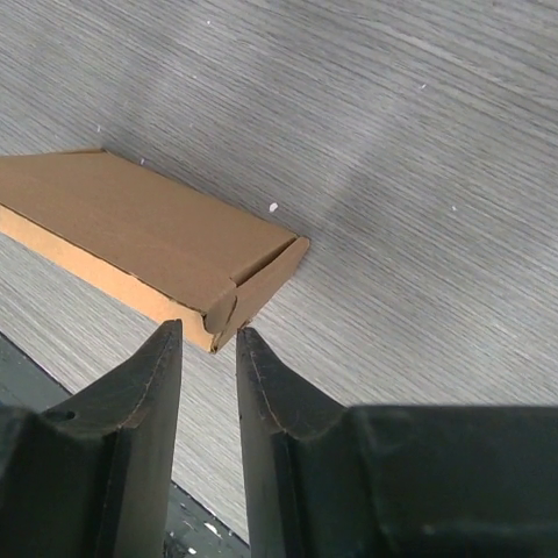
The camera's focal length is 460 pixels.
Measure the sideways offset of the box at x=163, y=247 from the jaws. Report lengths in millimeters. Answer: In the left-right direction, the box at x=163, y=247 is displaced from the claw by 17 millimeters to the left.
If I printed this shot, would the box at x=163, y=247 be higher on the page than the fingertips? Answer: Yes.
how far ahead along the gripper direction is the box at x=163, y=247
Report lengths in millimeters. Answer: Along the tool axis, the box at x=163, y=247 sits beyond the tool tip by 35 millimeters.
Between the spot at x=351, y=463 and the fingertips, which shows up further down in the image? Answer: The spot at x=351, y=463 is further down in the image.
